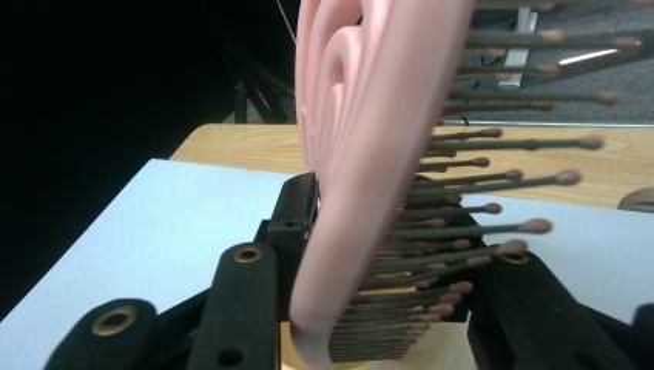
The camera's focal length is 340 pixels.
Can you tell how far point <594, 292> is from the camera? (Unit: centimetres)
18.7 centimetres

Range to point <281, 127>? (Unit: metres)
0.453 metres

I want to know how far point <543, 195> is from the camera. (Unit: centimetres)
25.6 centimetres

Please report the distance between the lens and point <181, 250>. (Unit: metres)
0.333 metres

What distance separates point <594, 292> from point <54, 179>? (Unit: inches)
42.4 inches

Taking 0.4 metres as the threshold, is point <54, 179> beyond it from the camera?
yep

